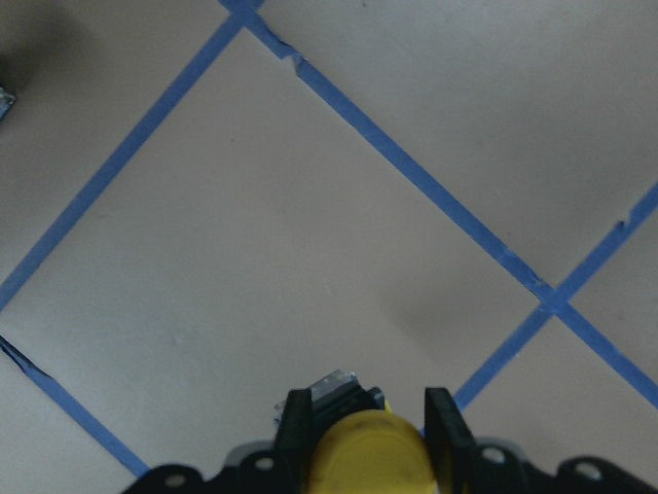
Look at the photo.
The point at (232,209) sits 27.8 cm from the camera.
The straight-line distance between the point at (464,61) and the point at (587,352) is 18.0 cm.
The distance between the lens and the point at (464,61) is 26.9 cm.
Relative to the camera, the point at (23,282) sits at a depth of 28.5 cm.
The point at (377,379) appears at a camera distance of 27.8 cm.
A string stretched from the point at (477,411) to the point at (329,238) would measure 13.2 cm.
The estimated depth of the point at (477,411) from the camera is 27.7 cm.
